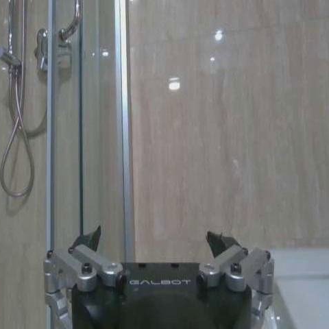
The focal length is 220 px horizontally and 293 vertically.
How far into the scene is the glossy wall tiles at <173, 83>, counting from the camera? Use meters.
0.919 meters

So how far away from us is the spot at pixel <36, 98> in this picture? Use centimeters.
90.8 centimeters

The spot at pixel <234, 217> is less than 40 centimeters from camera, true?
no

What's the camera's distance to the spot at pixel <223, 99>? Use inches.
35.3 inches

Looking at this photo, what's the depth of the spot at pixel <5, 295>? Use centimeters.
83.7 centimeters

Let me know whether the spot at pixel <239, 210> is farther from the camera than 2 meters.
no

